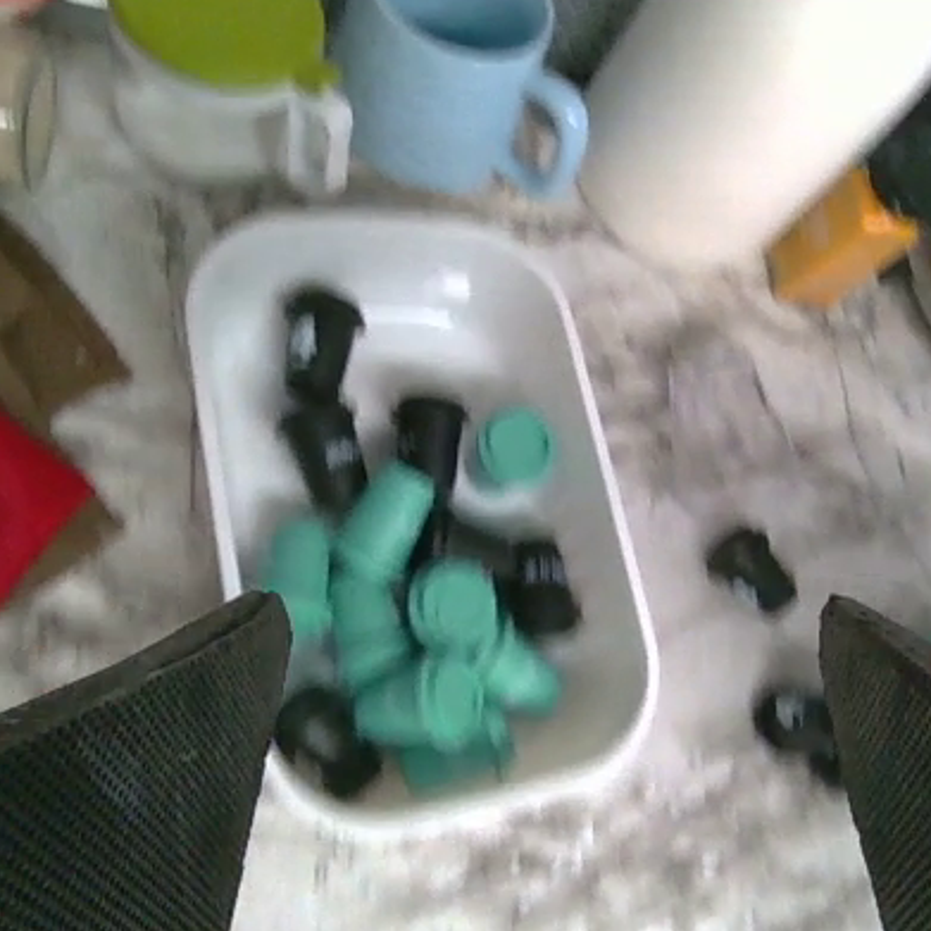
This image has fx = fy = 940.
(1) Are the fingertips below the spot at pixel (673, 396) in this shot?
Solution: Yes.
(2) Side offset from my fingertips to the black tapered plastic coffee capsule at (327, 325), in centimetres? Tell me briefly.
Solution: Best guess: 9.3 cm to the left.
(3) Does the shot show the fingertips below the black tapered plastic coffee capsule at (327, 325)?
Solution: Yes.
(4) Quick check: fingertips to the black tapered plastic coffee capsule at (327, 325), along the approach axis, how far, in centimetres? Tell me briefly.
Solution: Around 23.0 cm forward.
